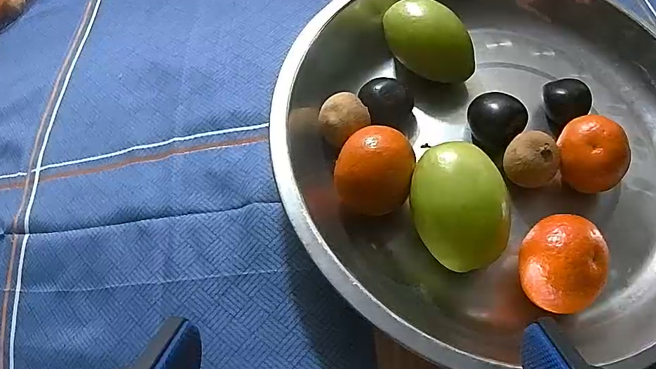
If the green apple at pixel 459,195 were nudged away from the picture's centre line, which way would it travel, right or left? Answer: right
To slide the steel bowl at pixel 537,24 toward the centre of the photo, which side of it should I push, right or left? Answer: right
